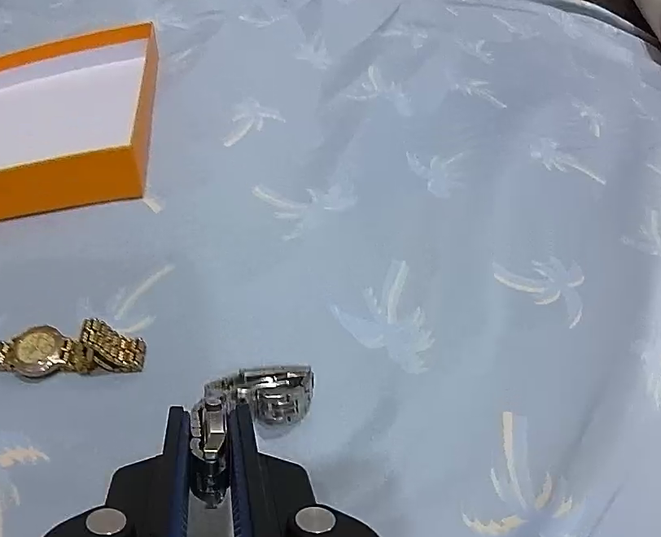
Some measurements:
Identify the one closer to the camera: the silver watch at pixel (x=265, y=392) or the spot at (x=216, y=159).
silver watch at pixel (x=265, y=392)
Which is farther away in this picture, the spot at (x=251, y=115) or the spot at (x=357, y=443)?
spot at (x=251, y=115)
Does the spot at (x=495, y=362) appear closer to the camera than the spot at (x=412, y=453) in this picture?
No.
Compute the depth of the spot at (x=530, y=473) in camera coordinates. Give it in meters. Number only.
0.152
How far is the spot at (x=493, y=454) from me, looking through this camera, in meters? Number only.
0.158
Measure the silver watch at pixel (x=265, y=392) to the spot at (x=357, y=443), straight line. Give it in meters. Number only.
0.035
